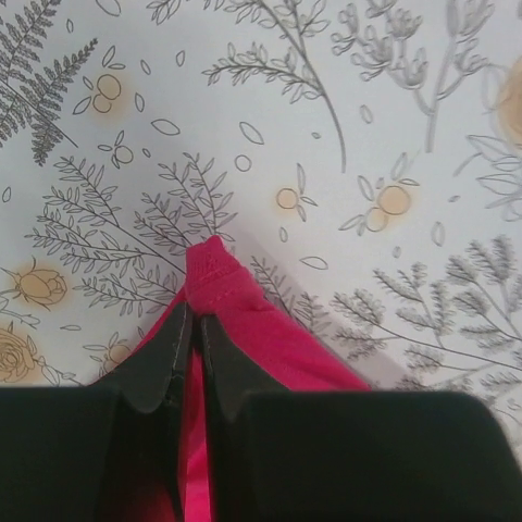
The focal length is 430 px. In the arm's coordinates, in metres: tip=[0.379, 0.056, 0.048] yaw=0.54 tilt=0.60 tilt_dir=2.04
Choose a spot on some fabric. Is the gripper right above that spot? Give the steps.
Fabric: at (220, 287)
Going straight down, the gripper lands at: (191, 289)
Offset right in the picture ≈ 0.010 m
Offset up in the picture ≈ 0.008 m
Picture right, in the arm's axes = (cos(yaw), sin(yaw)) = (cos(0.54), sin(0.54)) = (0.858, 0.514)
Picture up, in the arm's axes = (-sin(yaw), cos(yaw)) = (-0.514, 0.858)
Move = offset right · picture right + offset up · picture up = 0.010 · (0.858, 0.514) + 0.008 · (-0.514, 0.858) = (0.004, 0.012) m
Goal = tip + move = (0.379, 0.056) + (0.004, 0.012) = (0.383, 0.068) m
Length of the move = √(0.004² + 0.012²) = 0.013 m
Lined up (within 0.02 m)? 0.013 < 0.02, so yes
